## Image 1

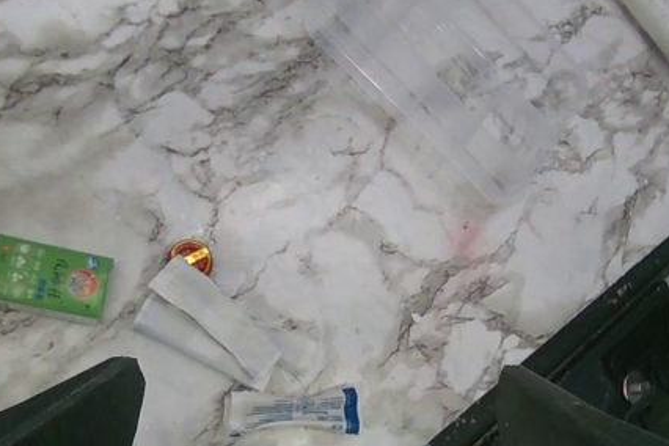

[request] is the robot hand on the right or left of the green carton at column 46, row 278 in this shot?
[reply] right
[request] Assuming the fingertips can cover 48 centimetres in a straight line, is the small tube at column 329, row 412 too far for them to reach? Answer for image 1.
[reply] no
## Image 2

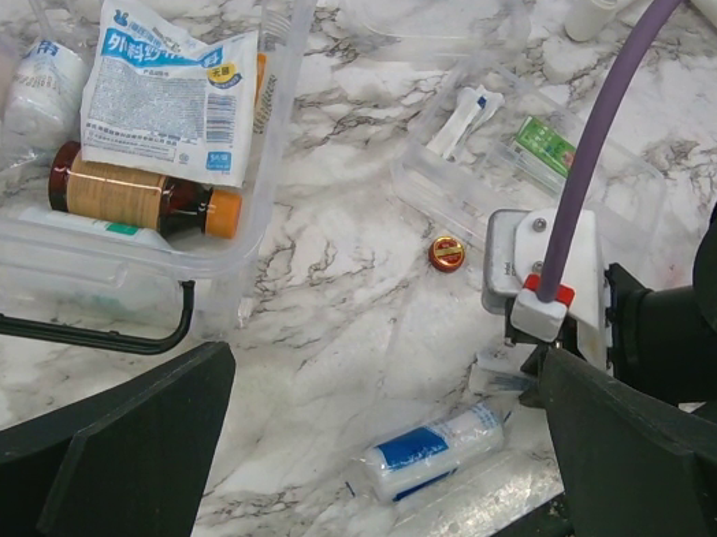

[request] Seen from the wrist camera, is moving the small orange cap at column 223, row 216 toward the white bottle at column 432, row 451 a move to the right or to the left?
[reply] right
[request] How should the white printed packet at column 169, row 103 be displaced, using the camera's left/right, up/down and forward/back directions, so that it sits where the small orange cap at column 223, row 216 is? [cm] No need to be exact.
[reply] 3 centimetres to the right, then 6 centimetres down, then 1 centimetre forward
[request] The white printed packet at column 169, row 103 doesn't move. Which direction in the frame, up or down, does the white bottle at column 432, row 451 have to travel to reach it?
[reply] up
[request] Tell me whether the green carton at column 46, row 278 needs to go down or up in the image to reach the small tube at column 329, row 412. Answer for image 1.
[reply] down
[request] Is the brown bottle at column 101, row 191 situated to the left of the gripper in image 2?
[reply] yes
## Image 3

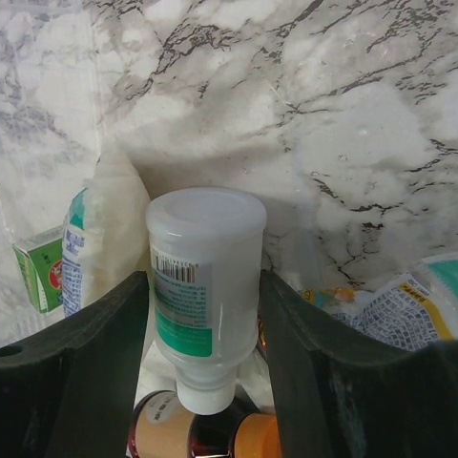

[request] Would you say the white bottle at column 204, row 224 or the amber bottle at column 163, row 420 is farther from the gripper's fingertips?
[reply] the amber bottle
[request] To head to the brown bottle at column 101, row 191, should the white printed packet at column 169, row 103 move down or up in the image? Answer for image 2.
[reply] down
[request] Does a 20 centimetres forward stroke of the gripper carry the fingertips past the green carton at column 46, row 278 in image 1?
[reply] yes
